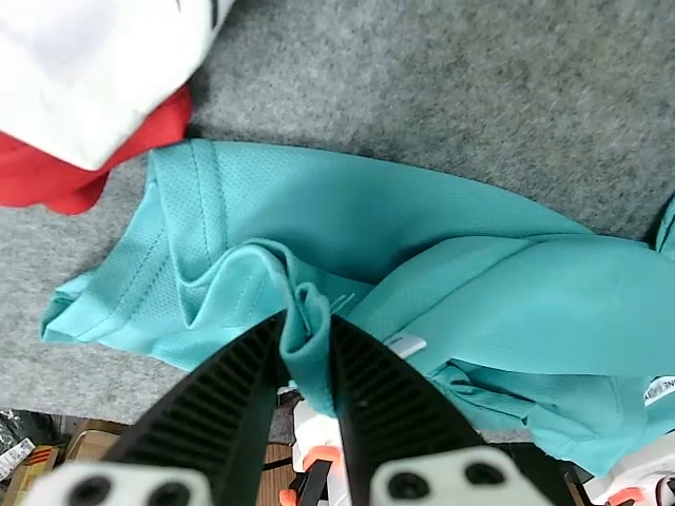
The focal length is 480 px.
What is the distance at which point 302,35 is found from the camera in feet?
0.461

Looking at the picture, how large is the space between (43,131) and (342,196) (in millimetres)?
94

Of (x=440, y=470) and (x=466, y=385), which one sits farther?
(x=466, y=385)

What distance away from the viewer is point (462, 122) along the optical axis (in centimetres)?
16.4

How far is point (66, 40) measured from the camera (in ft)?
0.332

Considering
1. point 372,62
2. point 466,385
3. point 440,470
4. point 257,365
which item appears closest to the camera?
point 440,470

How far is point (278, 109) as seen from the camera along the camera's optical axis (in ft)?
0.504

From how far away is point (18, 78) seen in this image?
0.101 metres

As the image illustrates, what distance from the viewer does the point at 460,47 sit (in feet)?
0.486

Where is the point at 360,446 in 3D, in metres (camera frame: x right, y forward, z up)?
(0.006, 0.084, -0.035)

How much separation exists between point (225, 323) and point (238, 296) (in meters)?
0.013

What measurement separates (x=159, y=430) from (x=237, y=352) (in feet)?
0.085

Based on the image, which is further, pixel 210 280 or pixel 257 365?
pixel 210 280

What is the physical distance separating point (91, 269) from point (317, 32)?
0.122m

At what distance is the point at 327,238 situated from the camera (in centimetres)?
18.0

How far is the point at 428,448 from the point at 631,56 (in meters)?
0.146

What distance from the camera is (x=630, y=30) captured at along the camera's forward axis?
0.150m

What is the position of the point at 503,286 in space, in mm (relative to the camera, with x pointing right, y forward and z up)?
(66, 178, -14)

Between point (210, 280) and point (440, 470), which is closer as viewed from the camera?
point (440, 470)

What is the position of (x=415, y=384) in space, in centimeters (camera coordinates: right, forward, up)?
(1.8, 9.8, -2.8)

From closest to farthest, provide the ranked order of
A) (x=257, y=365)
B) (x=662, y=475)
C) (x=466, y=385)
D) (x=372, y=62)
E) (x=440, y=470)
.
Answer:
(x=440, y=470) → (x=257, y=365) → (x=372, y=62) → (x=466, y=385) → (x=662, y=475)

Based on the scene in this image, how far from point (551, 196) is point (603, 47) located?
5.6 cm

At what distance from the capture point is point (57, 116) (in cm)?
10.9
